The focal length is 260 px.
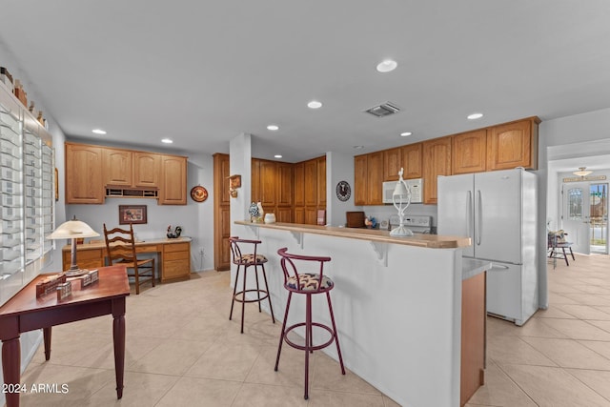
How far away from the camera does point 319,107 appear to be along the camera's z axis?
2848 mm

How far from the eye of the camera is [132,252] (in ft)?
13.4

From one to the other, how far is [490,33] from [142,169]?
189 inches

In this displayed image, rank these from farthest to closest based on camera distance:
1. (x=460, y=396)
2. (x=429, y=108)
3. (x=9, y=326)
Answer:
(x=429, y=108), (x=460, y=396), (x=9, y=326)

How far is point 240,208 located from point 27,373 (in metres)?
2.60

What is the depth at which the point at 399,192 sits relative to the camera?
184cm

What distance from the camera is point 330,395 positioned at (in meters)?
1.83

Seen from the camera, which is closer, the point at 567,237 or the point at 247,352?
the point at 247,352

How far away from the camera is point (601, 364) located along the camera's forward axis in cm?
221

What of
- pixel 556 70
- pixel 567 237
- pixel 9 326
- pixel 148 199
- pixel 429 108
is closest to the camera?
pixel 9 326

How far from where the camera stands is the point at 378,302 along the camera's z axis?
1.90m

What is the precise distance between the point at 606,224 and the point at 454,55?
8.38 m

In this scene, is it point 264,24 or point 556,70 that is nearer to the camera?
point 264,24

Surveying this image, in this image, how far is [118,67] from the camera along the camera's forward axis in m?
2.02

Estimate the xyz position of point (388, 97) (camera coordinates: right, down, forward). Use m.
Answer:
(0.82, -1.03, 2.59)

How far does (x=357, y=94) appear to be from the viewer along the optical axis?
252 centimetres

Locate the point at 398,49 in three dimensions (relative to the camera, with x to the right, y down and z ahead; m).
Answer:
(0.63, -1.04, 1.79)

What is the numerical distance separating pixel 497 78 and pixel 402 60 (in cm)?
92

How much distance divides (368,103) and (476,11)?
1.31 metres

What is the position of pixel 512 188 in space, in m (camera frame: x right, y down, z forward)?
(2.27, -0.17, 2.89)

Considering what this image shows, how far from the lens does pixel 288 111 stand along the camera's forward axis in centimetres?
299

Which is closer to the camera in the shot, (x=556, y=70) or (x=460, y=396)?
(x=460, y=396)

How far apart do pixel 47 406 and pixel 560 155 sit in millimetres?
6057
